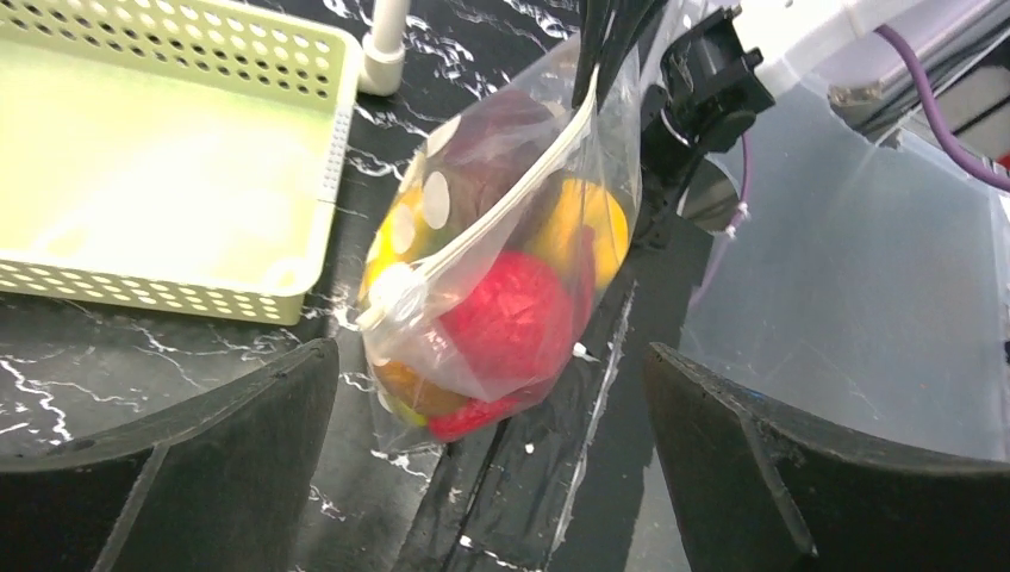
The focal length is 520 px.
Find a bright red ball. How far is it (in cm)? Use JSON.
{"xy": [510, 324], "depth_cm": 22.8}
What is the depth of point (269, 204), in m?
0.39
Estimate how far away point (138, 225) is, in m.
0.35
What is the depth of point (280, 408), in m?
0.11
